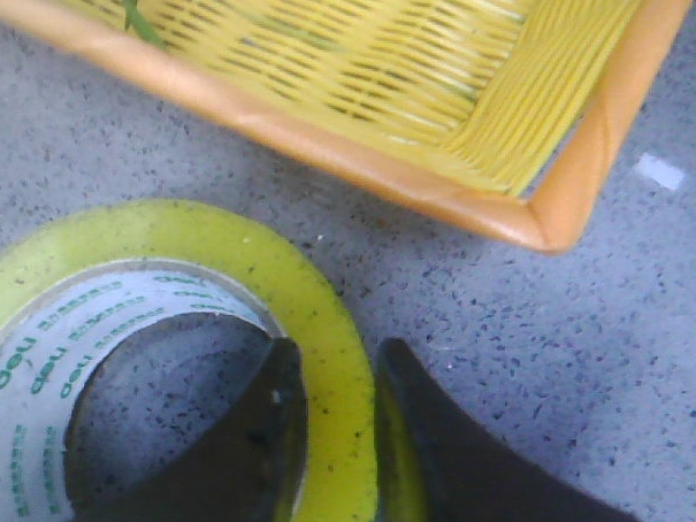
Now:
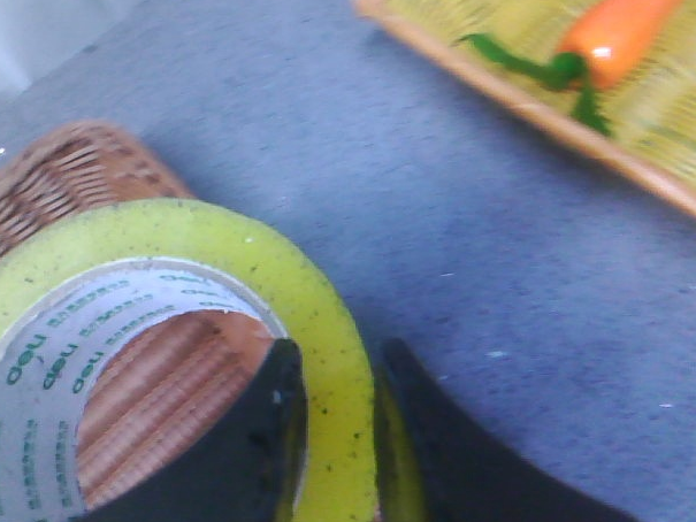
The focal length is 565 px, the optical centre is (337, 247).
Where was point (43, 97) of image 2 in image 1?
out of view
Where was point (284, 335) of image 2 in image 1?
moved
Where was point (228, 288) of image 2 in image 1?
moved
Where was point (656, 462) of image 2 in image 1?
hidden
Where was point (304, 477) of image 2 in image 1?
moved
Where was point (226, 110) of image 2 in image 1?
out of view
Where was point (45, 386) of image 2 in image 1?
moved
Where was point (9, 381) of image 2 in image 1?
moved
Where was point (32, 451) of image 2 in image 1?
moved
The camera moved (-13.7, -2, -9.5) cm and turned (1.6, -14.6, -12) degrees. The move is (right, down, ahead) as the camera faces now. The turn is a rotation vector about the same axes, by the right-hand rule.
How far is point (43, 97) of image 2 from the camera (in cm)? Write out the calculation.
Same point in image 1: out of view, so can't triangulate
Depth by eye ≈ 41.1 cm
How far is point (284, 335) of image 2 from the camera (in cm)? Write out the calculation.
Same point in image 1: it moved, so can't triangulate
Depth by eye ≈ 11.8 cm
